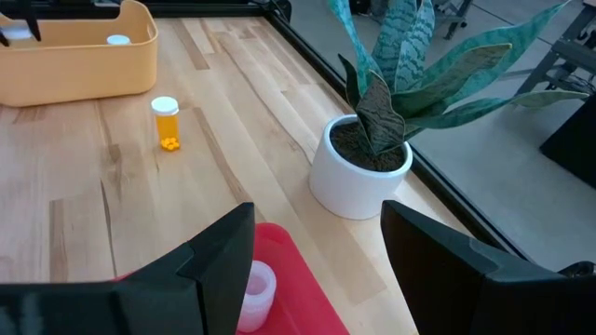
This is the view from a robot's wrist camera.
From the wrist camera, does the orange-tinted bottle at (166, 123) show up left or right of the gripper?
left
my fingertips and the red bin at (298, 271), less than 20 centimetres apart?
yes
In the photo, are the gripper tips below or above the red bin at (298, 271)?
above
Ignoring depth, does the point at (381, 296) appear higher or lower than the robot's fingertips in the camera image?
lower
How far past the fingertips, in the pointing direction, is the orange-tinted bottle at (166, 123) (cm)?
approximately 22.7 centimetres
